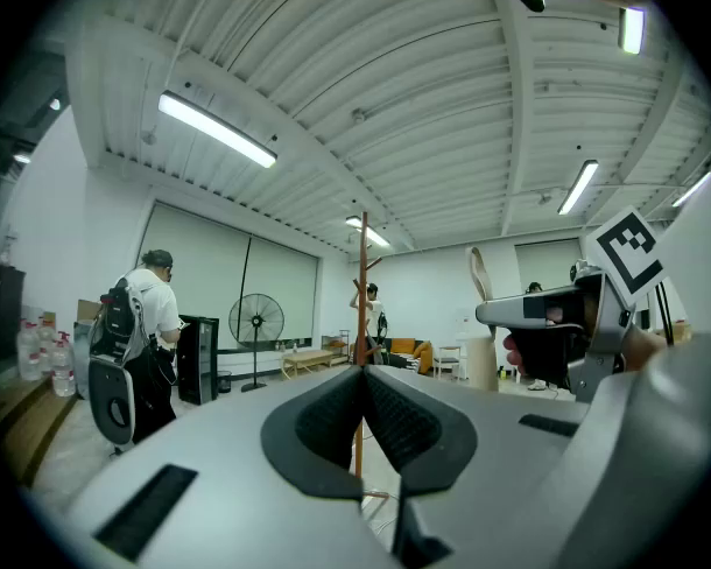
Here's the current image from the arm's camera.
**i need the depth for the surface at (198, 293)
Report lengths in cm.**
around 273.3 centimetres

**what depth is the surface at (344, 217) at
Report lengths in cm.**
around 363.2 centimetres

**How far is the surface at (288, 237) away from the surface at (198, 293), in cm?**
around 230.5 centimetres

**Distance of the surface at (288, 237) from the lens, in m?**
around 4.064 metres

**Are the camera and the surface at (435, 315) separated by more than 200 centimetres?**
yep

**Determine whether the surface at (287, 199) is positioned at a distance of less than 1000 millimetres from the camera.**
nope

